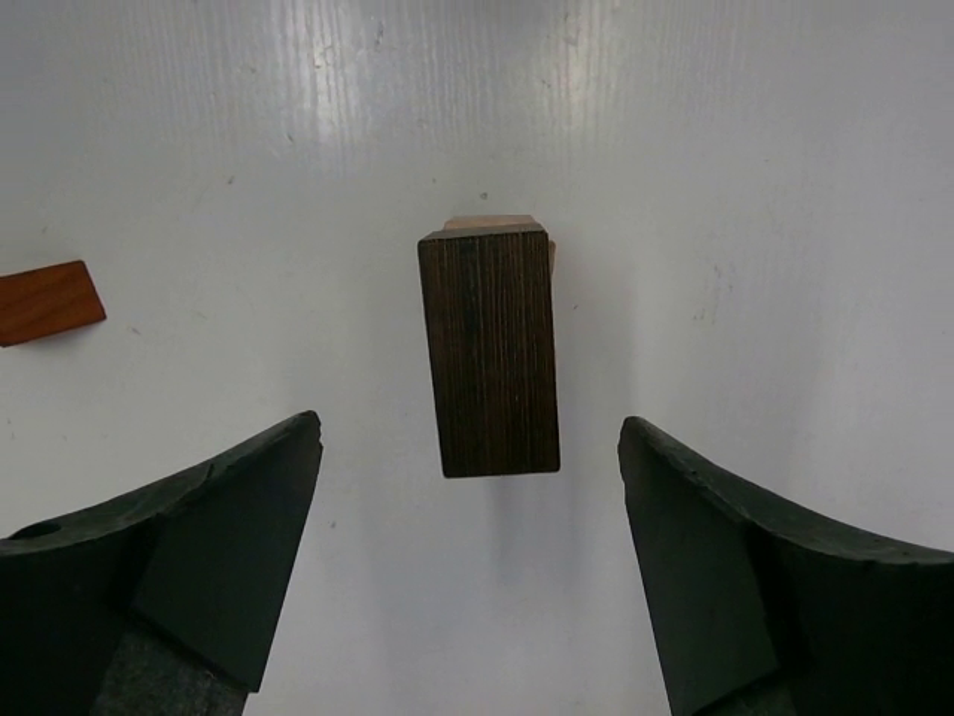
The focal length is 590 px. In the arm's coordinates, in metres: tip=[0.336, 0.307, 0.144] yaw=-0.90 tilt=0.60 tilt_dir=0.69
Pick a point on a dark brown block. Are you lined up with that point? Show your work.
Dark brown block: at (489, 351)
Where the gripper would land if lowered vertically: (467, 427)
Gap right in the image ≈ 0.005 m
Gap up in the image ≈ 0.021 m
Image right, in the arm's axes = (cos(yaw), sin(yaw)) = (cos(-0.90), sin(-0.90)) = (0.622, -0.783)
Image up, in the arm's axes = (-sin(yaw), cos(yaw)) = (0.783, 0.622)
Move = gap right · image right + gap up · image up = 0.005 · (0.622, -0.783) + 0.021 · (0.783, 0.622) = (0.020, 0.009) m
New position = tip + move = (0.336, 0.307) + (0.020, 0.009) = (0.356, 0.316) m
Length of the move = √(0.020² + 0.009²) = 0.022 m
Lined up (within 0.02 m)? 0.022 ≥ 0.02, so no
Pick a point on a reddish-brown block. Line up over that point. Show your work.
Reddish-brown block: at (45, 302)
Where the gripper would land if lowered vertically: (467, 427)
Gap right in the image ≈ -0.198 m
Gap up in the image ≈ 0.009 m
Image right, in the arm's axes = (cos(yaw), sin(yaw)) = (cos(-0.90), sin(-0.90)) = (0.622, -0.783)
Image up, in the arm's axes = (-sin(yaw), cos(yaw)) = (0.783, 0.622)
Move = gap right · image right + gap up · image up = -0.198 · (0.622, -0.783) + 0.009 · (0.783, 0.622) = (-0.116, 0.161) m
New position = tip + move = (0.336, 0.307) + (-0.116, 0.161) = (0.220, 0.468) m
Length of the move = √((-0.116)² + 0.161²) = 0.198 m
Lined up to begin with (within 0.02 m)? 0.198 ≥ 0.02, so no
